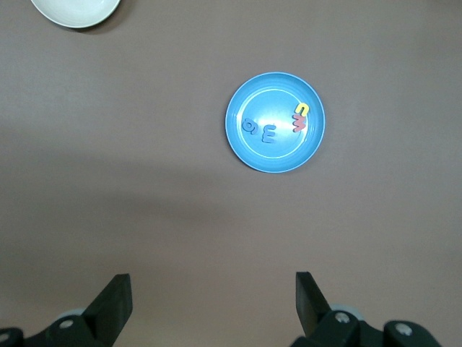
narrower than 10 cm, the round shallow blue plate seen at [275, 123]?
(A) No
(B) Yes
A

